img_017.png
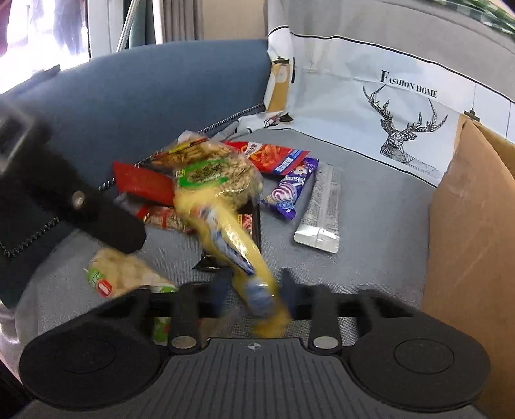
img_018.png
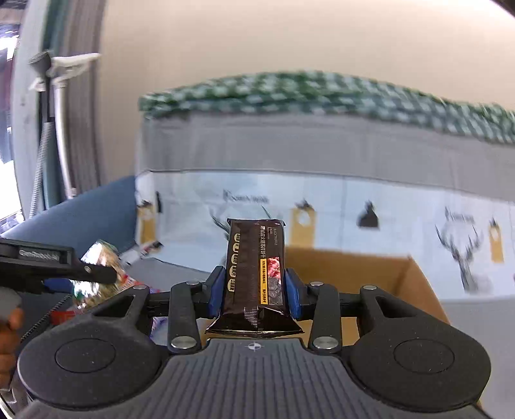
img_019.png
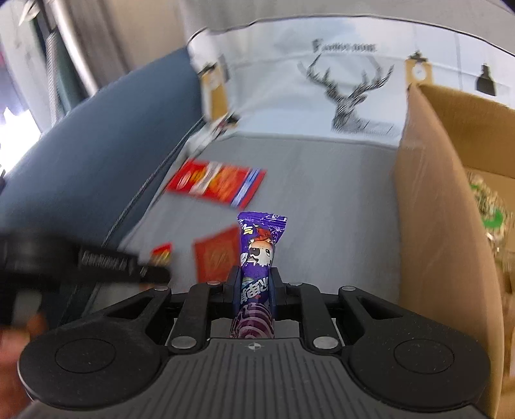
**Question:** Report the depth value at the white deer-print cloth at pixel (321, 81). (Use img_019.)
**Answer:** 39.8 cm

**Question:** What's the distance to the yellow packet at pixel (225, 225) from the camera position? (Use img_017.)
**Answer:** 14.8 cm

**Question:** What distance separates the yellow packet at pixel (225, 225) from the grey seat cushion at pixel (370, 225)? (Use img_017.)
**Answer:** 16.0 cm

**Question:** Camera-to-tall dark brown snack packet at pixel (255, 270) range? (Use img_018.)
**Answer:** 12.5 cm

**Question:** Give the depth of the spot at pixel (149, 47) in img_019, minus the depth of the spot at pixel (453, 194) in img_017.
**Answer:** 47.2 cm

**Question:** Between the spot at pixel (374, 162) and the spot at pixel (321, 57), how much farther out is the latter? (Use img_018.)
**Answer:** 10.3 cm

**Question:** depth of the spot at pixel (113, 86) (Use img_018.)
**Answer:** 81.3 cm

